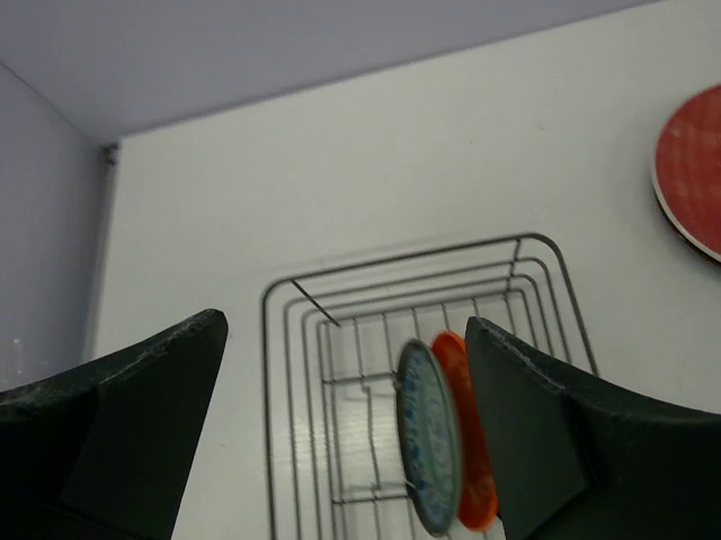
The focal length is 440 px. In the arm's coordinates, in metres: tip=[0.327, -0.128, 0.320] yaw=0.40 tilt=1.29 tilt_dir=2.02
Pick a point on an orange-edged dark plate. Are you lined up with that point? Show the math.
Orange-edged dark plate: pixel (479, 500)
Going straight down, the gripper lands at: (410, 412)
Error right in the image: about 0.051 m
Error up in the image: about -0.067 m
Image right, in the arm's axes = (cos(yaw), sin(yaw)) = (cos(0.40), sin(0.40)) = (0.921, 0.389)
Image up, in the arm's axes = (-sin(yaw), cos(yaw)) = (-0.389, 0.921)
Move = error right * image right + error up * image up = 0.051 * (0.921, 0.389) + (-0.067) * (-0.389, 0.921) = (0.073, -0.042) m
Target = tip + move = (0.327, -0.128) + (0.073, -0.042) = (0.400, -0.170) m
Length of the move = sqrt(0.073^2 + (-0.042)^2) = 0.084 m
Lined up (within 0.02 m)? 0.084 >= 0.02, so no
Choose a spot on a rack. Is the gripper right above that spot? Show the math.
Rack: pixel (336, 325)
Going straight down, the gripper lands at: (410, 412)
Error right in the image: about -0.076 m
Error up in the image: about 0.092 m
Image right, in the arm's axes = (cos(yaw), sin(yaw)) = (cos(0.40), sin(0.40)) = (0.921, 0.389)
Image up, in the arm's axes = (-sin(yaw), cos(yaw)) = (-0.389, 0.921)
Move = error right * image right + error up * image up = -0.076 * (0.921, 0.389) + 0.092 * (-0.389, 0.921) = (-0.106, 0.055) m
Target = tip + move = (0.327, -0.128) + (-0.106, 0.055) = (0.221, -0.073) m
Length of the move = sqrt((-0.106)^2 + 0.055^2) = 0.119 m
Lined up (within 0.02 m)? 0.119 >= 0.02, so no
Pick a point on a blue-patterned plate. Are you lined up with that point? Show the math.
Blue-patterned plate: pixel (429, 433)
Going straight down, the gripper lands at: (410, 412)
Error right in the image: about 0.018 m
Error up in the image: about -0.021 m
Image right, in the arm's axes = (cos(yaw), sin(yaw)) = (cos(0.40), sin(0.40)) = (0.921, 0.389)
Image up, in the arm's axes = (-sin(yaw), cos(yaw)) = (-0.389, 0.921)
Move = error right * image right + error up * image up = 0.018 * (0.921, 0.389) + (-0.021) * (-0.389, 0.921) = (0.025, -0.012) m
Target = tip + move = (0.327, -0.128) + (0.025, -0.012) = (0.352, -0.140) m
Length of the move = sqrt(0.025^2 + (-0.012)^2) = 0.028 m
Lined up (within 0.02 m)? 0.028 >= 0.02, so no
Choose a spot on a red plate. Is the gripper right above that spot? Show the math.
Red plate: pixel (687, 163)
Going straight down, the gripper lands at: (410, 412)
Error right in the image: about 0.276 m
Error up in the image: about 0.218 m
Image right, in the arm's axes = (cos(yaw), sin(yaw)) = (cos(0.40), sin(0.40)) = (0.921, 0.389)
Image up, in the arm's axes = (-sin(yaw), cos(yaw)) = (-0.389, 0.921)
Move = error right * image right + error up * image up = 0.276 * (0.921, 0.389) + 0.218 * (-0.389, 0.921) = (0.169, 0.308) m
Target = tip + move = (0.327, -0.128) + (0.169, 0.308) = (0.496, 0.180) m
Length of the move = sqrt(0.169^2 + 0.308^2) = 0.351 m
Lined up (within 0.02 m)? 0.351 >= 0.02, so no
